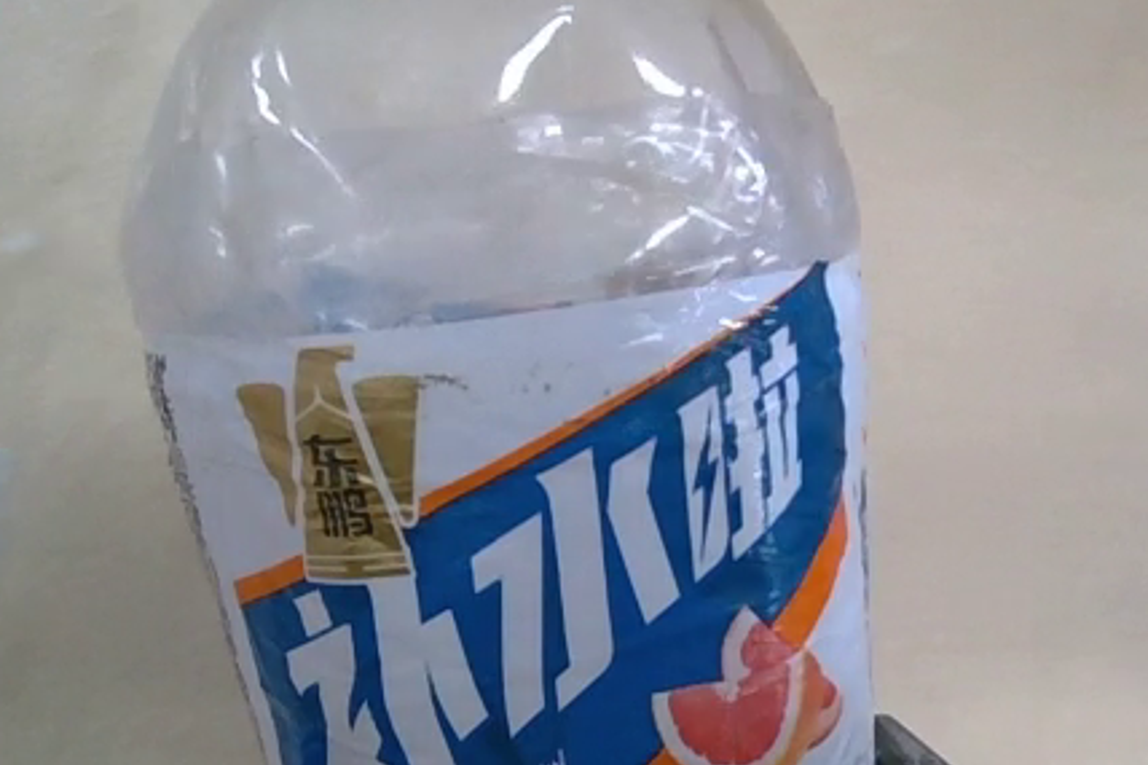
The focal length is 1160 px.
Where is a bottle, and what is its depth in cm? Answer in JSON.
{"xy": [489, 237], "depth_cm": 8.1}
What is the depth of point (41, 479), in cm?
18.8
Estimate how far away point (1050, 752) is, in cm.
32.3
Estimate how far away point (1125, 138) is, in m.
0.329
